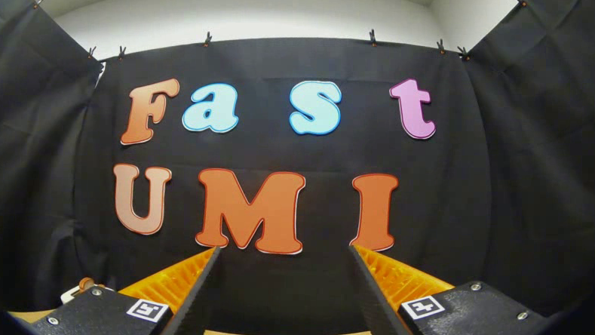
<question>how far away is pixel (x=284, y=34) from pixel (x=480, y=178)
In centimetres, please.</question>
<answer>It's about 133.9 centimetres.</answer>
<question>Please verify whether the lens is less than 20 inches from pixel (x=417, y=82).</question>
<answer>no</answer>
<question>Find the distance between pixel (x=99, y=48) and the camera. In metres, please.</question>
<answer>Depth: 1.115 metres.</answer>
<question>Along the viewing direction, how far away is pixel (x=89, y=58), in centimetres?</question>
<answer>About 80.5 centimetres.</answer>
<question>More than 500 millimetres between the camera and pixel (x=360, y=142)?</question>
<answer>yes</answer>
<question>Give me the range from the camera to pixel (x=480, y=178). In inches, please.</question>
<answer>Depth: 29.7 inches.</answer>
